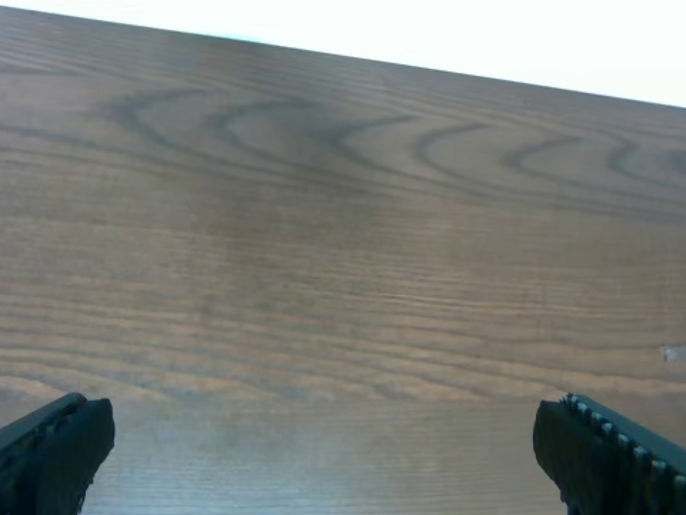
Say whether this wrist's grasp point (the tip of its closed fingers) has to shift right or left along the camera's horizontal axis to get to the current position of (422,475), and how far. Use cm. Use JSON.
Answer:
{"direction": "right", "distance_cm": 7.1}

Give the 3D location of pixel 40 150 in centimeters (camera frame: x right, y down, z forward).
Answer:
(-26.4, -9.3, 39.3)

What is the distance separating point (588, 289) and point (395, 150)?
245mm

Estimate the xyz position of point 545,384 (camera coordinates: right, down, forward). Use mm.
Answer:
(190, 119, 442)

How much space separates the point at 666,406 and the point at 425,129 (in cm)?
36.9

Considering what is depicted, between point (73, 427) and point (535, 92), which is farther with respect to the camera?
point (535, 92)

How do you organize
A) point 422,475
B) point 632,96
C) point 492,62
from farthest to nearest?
point 632,96
point 492,62
point 422,475

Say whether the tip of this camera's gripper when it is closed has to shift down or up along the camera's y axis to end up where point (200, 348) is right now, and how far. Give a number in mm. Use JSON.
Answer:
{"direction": "down", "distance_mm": 41}

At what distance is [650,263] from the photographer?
513mm

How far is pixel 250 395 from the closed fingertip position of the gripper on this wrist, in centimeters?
30.1

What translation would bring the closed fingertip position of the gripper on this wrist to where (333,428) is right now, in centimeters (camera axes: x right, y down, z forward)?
(-0.4, 10.8, 29.0)

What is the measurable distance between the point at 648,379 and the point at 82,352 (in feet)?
1.720

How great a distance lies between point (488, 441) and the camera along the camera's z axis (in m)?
0.413

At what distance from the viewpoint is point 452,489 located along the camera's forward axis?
39.3cm

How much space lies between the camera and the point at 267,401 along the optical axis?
0.379m

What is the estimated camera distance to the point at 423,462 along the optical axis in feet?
1.295

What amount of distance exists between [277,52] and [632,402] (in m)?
0.499

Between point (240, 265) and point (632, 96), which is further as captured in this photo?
point (632, 96)

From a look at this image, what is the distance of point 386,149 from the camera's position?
1.563 ft

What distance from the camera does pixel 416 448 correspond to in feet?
1.300

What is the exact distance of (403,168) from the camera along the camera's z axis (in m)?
0.475

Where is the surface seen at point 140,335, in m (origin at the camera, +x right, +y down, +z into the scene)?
(-0.164, 0.063, 0.370)

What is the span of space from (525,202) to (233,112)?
314 mm

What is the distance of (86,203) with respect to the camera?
0.389 m

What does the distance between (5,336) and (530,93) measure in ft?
1.892

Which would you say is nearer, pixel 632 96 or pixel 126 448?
pixel 126 448

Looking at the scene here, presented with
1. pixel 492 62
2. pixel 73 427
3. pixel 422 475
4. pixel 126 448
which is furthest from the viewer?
pixel 492 62
